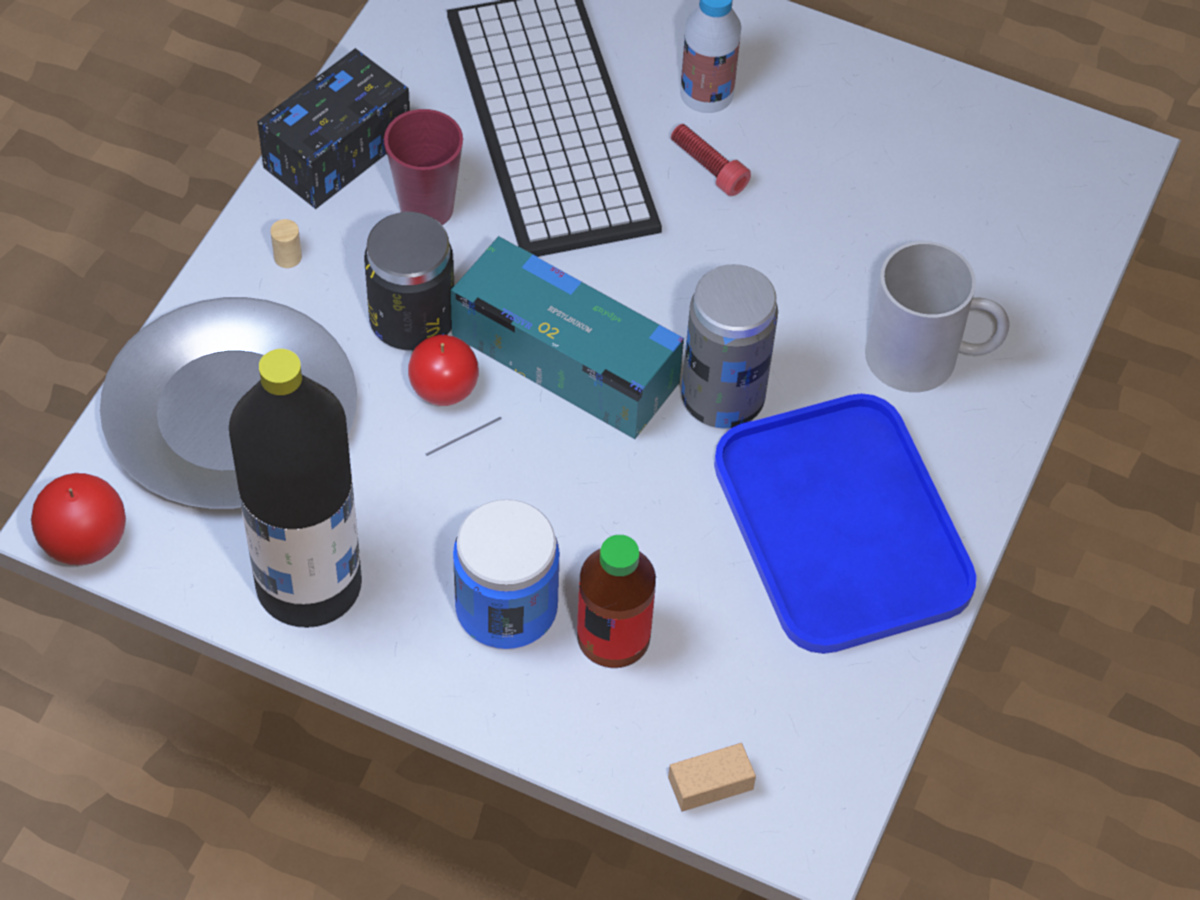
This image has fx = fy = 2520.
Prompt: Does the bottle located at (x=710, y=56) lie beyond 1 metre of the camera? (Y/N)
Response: Y

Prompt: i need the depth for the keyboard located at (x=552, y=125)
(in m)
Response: around 2.33 metres

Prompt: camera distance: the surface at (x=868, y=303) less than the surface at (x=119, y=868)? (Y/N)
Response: Y

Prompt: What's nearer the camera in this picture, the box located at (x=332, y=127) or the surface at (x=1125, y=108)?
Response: the box located at (x=332, y=127)

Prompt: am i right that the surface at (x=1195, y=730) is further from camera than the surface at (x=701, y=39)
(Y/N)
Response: Y

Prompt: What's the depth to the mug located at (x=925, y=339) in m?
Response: around 2.13 metres

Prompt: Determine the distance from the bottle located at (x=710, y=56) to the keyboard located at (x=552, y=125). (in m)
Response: around 0.16 metres

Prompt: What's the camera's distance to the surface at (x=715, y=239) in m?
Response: around 2.28 metres

